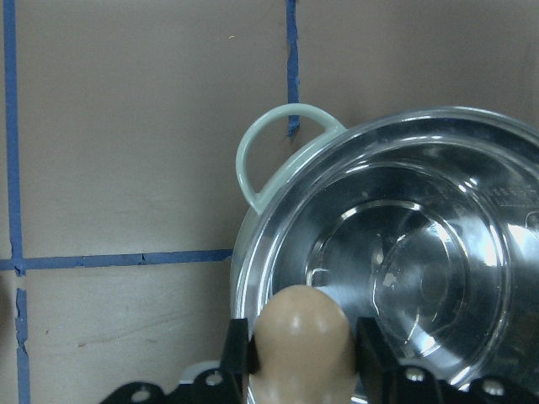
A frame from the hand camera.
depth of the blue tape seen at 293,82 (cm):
34.4
